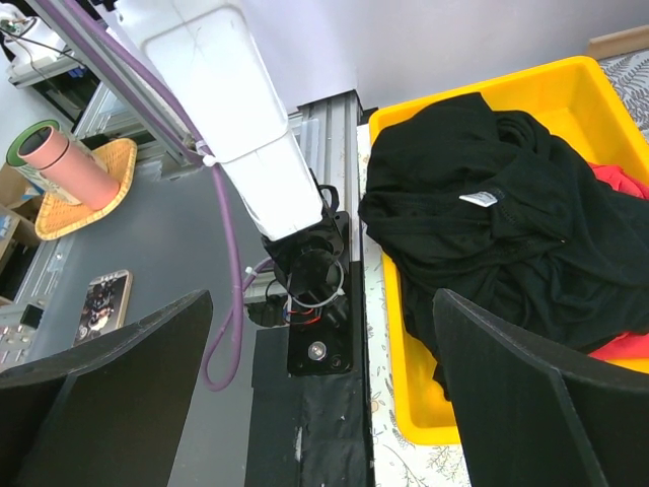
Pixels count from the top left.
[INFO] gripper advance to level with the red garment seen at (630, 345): 56 mm
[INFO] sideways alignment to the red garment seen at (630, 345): 234 mm right
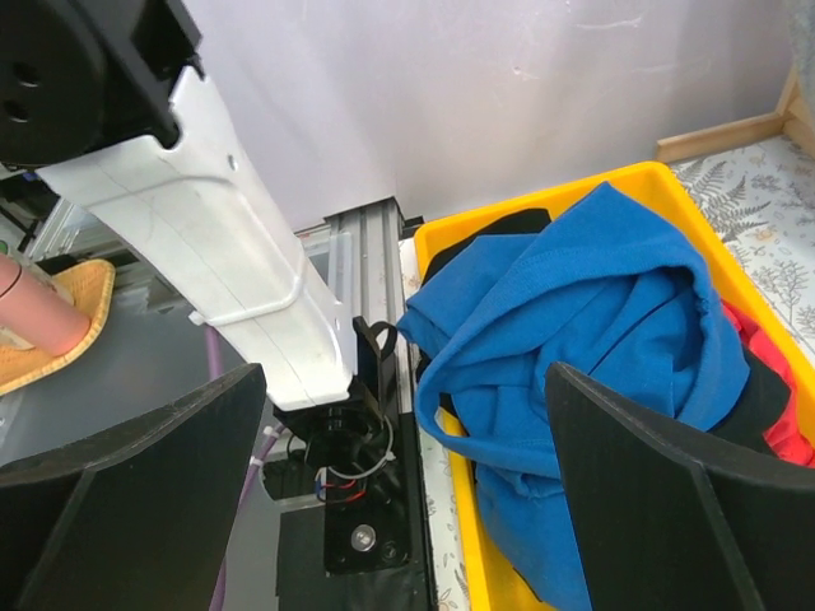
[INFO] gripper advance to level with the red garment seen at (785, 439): 56 mm
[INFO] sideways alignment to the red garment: 235 mm right
